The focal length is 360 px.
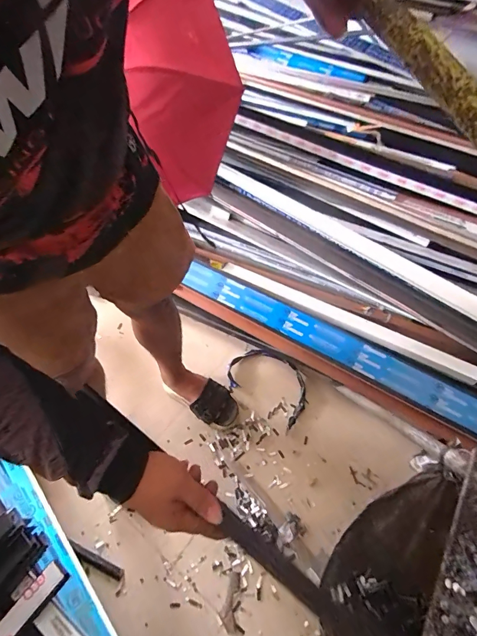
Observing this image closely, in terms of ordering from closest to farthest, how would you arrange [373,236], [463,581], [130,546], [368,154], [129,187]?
[463,581]
[129,187]
[130,546]
[373,236]
[368,154]

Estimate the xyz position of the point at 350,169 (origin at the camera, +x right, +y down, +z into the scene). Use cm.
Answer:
(42.1, -56.1, 135.5)

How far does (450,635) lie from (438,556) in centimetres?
31.3

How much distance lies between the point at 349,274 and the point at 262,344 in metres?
0.36

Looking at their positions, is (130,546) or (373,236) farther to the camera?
(373,236)

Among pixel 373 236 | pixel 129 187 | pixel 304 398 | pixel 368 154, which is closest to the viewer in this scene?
pixel 129 187

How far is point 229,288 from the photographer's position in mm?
1169

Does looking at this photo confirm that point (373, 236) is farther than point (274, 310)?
Yes

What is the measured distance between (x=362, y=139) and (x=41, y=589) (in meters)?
1.79

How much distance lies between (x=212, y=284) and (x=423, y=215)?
0.79 metres

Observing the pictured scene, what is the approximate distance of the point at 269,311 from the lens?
1138mm

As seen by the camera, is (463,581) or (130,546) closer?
(463,581)

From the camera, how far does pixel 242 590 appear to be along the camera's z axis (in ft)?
2.89

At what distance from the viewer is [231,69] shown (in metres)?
1.18

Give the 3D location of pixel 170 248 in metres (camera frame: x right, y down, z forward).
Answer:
(-0.130, -0.134, 0.691)

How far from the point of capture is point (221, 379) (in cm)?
118.2

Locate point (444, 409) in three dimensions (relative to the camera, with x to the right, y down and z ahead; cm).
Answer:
(56.2, 24.8, 98.0)

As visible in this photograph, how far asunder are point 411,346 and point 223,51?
1.10 meters

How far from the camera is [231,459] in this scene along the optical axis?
1.05 metres

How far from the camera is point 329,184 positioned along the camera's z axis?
136.0 cm

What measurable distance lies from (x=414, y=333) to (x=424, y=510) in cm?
58.0

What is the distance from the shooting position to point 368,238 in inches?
48.48

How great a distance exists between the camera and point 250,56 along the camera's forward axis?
184.5 centimetres
